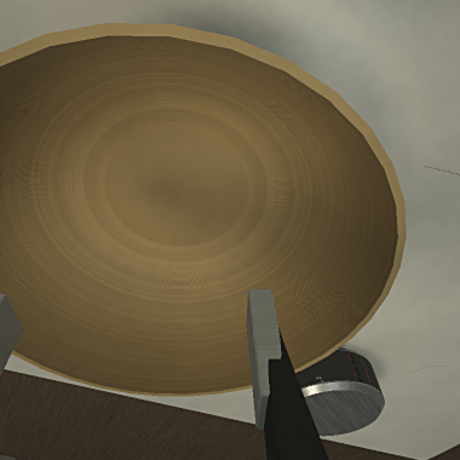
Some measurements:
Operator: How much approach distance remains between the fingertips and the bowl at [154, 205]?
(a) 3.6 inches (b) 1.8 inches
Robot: (a) 3.6 inches
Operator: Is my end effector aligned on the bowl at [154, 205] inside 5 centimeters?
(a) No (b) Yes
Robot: (b) Yes
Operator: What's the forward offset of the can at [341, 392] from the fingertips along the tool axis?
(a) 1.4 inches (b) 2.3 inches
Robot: (b) 2.3 inches
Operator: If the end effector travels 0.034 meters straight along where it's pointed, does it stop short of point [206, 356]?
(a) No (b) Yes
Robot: (b) Yes
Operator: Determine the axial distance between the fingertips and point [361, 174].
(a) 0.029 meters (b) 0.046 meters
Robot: (b) 0.046 meters
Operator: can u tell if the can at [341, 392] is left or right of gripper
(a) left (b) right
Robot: (b) right
